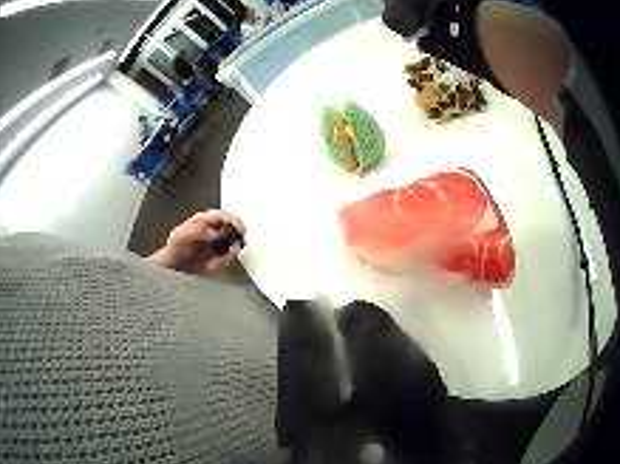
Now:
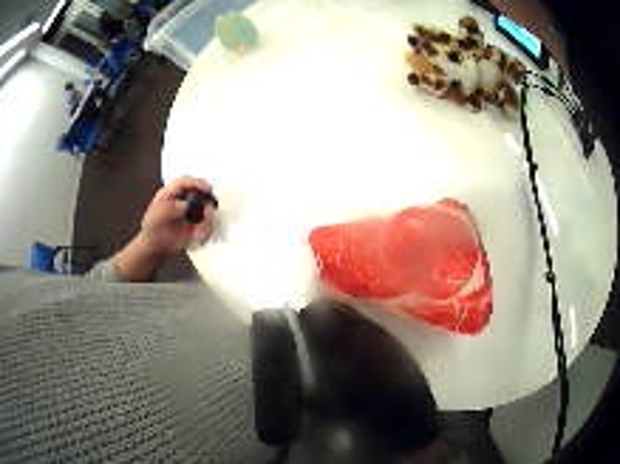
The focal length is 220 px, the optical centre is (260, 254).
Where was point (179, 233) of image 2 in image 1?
moved
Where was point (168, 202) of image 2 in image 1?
moved
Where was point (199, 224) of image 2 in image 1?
moved
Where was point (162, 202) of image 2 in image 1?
moved
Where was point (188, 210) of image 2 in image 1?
moved
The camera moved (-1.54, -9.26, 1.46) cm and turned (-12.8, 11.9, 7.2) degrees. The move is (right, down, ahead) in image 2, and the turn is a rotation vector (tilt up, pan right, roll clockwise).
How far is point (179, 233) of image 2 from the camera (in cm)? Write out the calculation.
Match in image 1: it moved, so can't triangulate
Depth ≈ 30.3 cm
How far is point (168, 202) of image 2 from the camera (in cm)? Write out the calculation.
Match in image 1: it moved, so can't triangulate
Depth ≈ 27.8 cm
